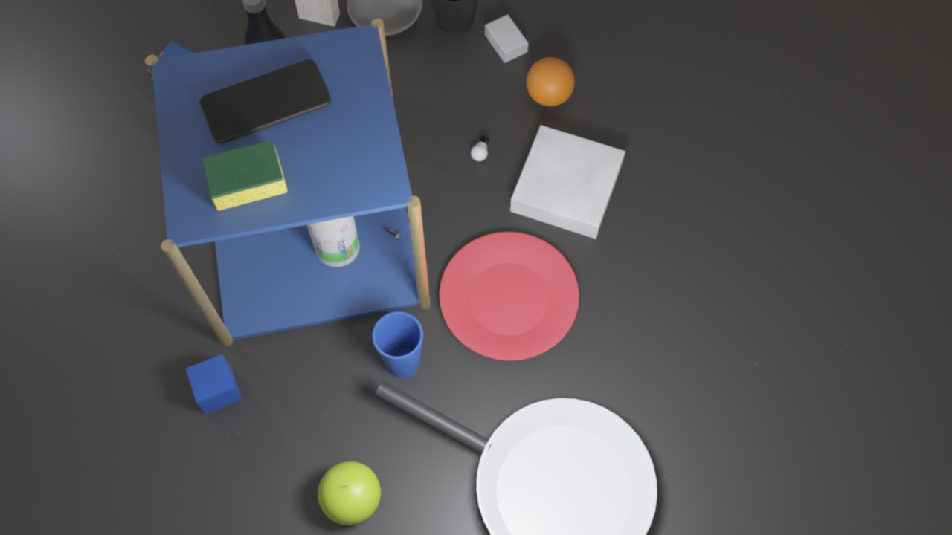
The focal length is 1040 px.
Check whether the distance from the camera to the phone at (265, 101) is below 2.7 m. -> yep
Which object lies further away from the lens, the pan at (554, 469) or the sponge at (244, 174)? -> the pan
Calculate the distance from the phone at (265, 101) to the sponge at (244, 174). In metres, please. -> 0.12 m
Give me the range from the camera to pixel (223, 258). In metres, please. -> 1.56 m
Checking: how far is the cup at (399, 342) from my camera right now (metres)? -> 1.49 m
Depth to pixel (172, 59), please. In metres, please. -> 1.33 m
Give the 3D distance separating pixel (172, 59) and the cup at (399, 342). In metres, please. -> 0.49 m
